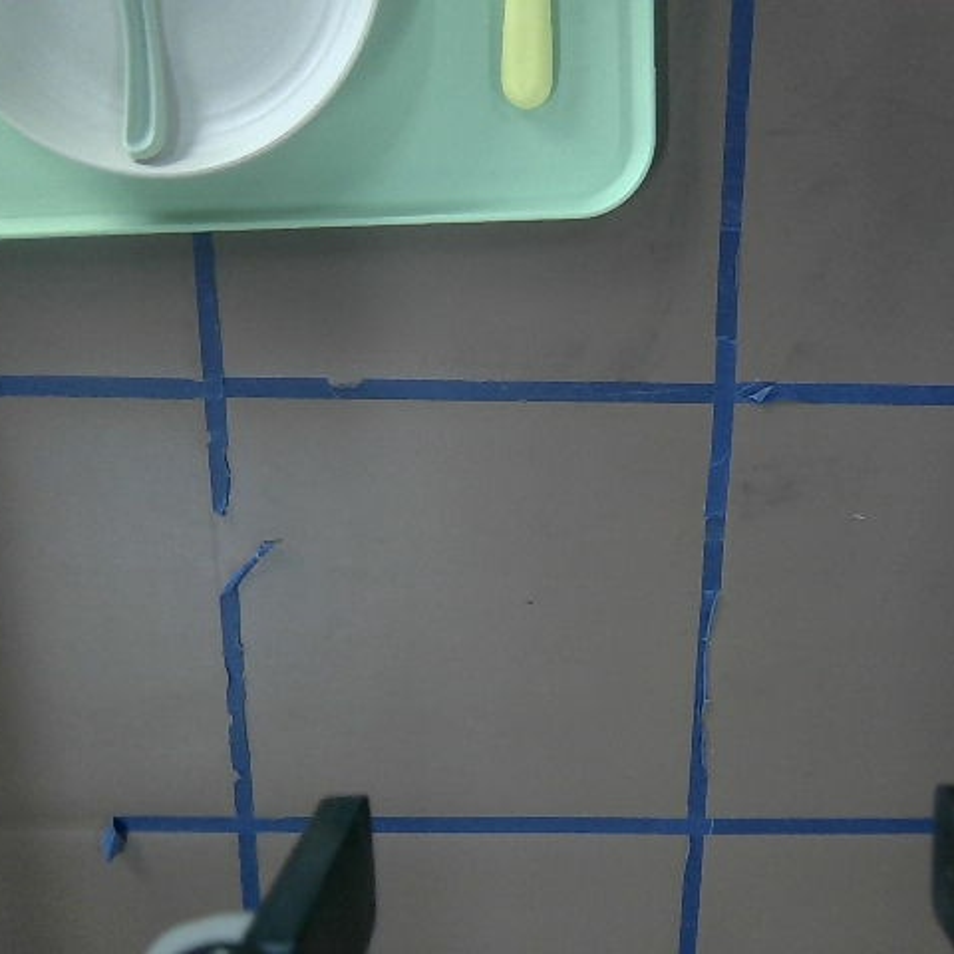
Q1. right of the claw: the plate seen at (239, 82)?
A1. no

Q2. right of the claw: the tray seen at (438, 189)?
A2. no

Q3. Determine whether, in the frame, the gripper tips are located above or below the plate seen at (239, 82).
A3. below

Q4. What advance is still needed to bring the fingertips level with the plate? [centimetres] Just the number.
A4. 25.6

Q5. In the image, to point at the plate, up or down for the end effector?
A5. up

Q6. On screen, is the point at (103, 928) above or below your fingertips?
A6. below

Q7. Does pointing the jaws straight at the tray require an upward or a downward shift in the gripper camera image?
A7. up

